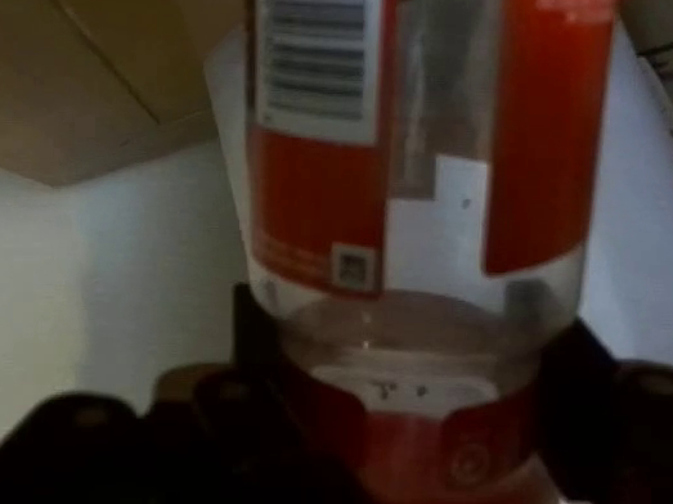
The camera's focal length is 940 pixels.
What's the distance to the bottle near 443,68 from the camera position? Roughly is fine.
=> Around 0.13 meters.
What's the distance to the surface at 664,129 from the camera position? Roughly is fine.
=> Around 0.33 meters.
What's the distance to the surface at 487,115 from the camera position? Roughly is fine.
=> Around 0.13 meters.
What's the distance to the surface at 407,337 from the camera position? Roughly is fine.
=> Around 0.14 meters.
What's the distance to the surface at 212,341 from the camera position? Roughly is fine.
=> Around 0.52 meters.
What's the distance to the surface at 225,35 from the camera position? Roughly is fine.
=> Around 0.32 meters.
